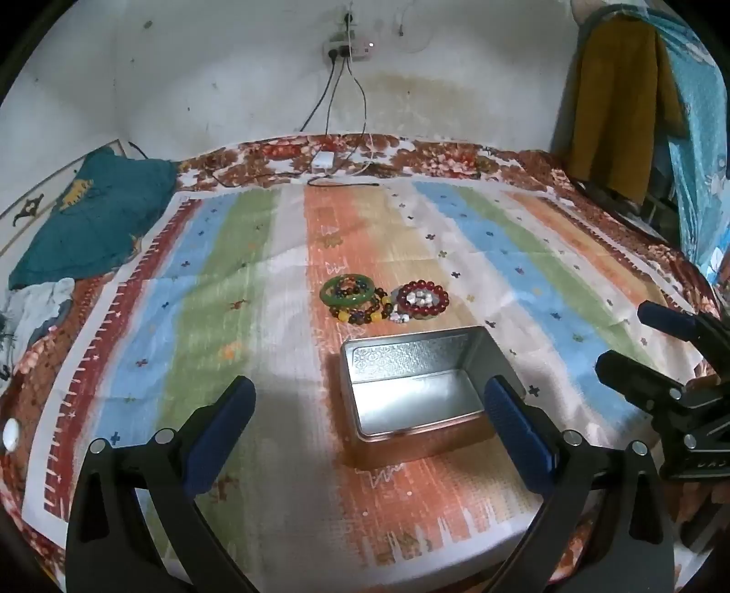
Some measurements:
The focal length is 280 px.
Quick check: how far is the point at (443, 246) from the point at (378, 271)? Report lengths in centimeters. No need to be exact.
15 centimeters.

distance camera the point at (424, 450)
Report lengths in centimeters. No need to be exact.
20 centimeters.

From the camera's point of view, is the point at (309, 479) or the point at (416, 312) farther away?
The point at (416, 312).

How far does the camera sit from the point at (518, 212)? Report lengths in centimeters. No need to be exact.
71 centimeters.

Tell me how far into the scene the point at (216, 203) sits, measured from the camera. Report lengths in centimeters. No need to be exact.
63 centimeters.

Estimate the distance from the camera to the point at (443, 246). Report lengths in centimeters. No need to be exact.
50 centimeters.

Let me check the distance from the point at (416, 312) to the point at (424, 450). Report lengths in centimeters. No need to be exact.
19 centimeters.

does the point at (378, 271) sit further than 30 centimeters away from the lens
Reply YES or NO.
YES.

